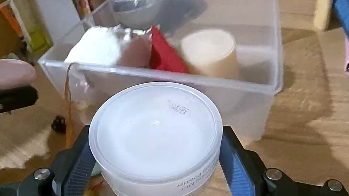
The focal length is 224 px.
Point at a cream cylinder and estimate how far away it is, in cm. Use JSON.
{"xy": [210, 52], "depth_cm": 18.9}
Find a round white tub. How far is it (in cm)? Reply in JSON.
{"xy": [156, 135], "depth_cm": 9.9}
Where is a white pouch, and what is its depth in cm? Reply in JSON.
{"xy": [98, 48], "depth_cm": 22.4}
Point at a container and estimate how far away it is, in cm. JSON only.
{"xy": [275, 58], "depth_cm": 16.0}
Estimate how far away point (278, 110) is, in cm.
20.3
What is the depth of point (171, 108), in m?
0.110
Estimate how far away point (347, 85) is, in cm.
19.0
